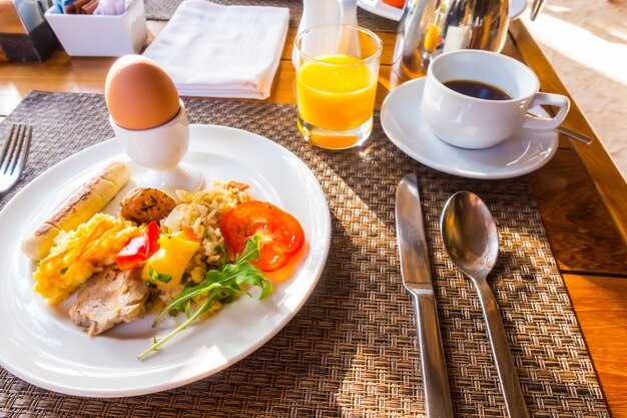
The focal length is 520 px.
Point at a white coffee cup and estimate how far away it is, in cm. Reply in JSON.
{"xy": [481, 111], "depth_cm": 38.4}
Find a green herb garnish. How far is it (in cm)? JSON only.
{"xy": [217, 289], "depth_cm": 30.9}
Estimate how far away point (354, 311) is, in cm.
33.0
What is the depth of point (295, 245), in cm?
33.4
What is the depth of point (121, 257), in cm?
32.3
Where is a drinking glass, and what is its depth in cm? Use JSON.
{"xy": [337, 84], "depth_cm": 42.6}
